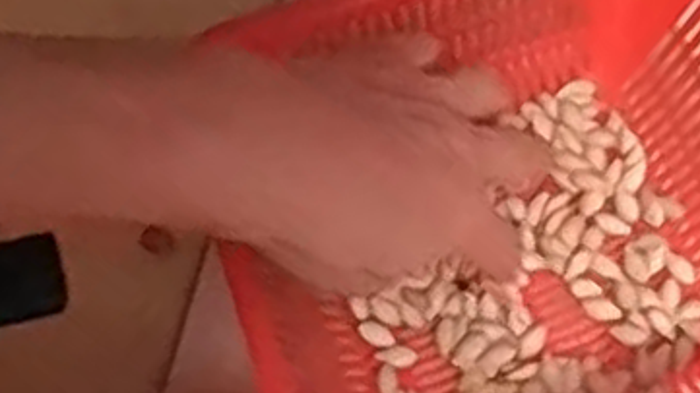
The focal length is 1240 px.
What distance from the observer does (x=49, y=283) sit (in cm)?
35.0

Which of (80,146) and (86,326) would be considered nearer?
(80,146)

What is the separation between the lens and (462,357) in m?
0.441

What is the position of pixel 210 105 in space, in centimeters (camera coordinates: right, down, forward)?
(-3.4, -2.2, 30.8)

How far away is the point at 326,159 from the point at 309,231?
0.020 meters

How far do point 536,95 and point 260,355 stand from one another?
16.6 centimetres

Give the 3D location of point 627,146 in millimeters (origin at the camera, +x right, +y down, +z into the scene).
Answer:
(104, -19, 462)

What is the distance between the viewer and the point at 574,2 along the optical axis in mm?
443

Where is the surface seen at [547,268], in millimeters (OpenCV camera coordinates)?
(73, 26, 452)

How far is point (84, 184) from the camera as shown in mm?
304

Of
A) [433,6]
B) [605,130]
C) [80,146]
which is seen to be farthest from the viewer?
[605,130]

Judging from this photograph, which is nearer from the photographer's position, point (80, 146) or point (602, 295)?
point (80, 146)

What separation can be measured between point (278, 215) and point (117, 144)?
47mm

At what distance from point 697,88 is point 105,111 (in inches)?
8.73

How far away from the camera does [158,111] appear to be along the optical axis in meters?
0.303

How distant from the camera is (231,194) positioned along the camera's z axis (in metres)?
0.319

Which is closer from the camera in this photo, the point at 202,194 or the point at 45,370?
the point at 202,194

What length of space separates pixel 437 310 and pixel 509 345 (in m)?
0.029

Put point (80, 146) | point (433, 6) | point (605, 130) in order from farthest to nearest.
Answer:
point (605, 130), point (433, 6), point (80, 146)

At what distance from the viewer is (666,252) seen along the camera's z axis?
1.467ft

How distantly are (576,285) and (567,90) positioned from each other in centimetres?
7.7

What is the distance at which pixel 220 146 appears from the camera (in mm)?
313

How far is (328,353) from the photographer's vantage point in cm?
43.4
